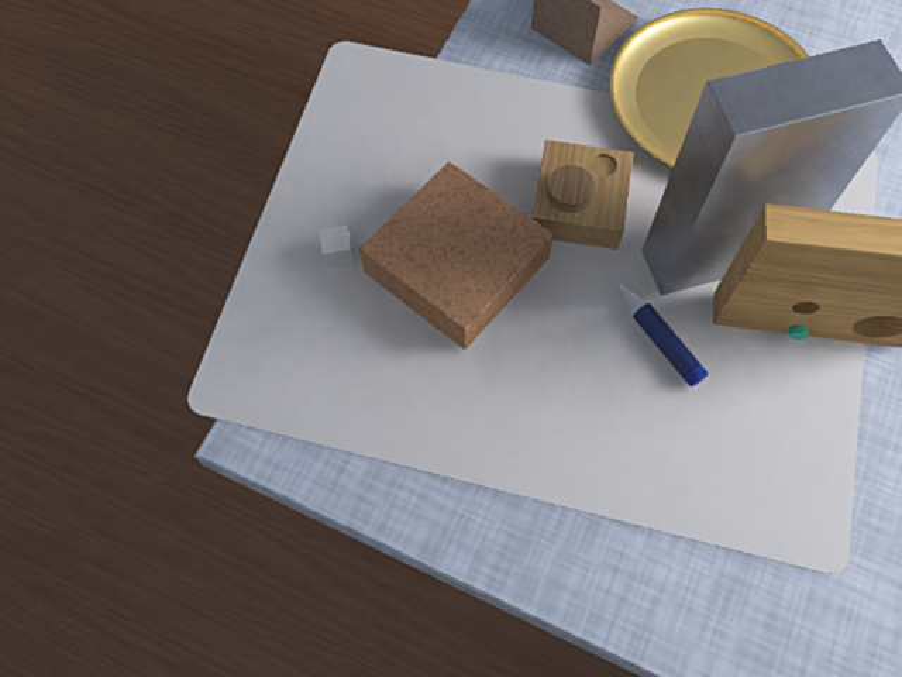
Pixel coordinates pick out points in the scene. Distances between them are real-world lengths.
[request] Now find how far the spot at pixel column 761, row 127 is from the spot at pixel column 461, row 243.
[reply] 230 millimeters.
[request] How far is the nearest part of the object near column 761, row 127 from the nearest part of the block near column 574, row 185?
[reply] 18 millimeters.
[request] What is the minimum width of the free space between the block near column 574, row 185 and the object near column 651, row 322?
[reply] 33 millimeters.
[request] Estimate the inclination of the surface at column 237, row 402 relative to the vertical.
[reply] 90°.
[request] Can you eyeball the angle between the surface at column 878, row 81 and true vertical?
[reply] 90°.
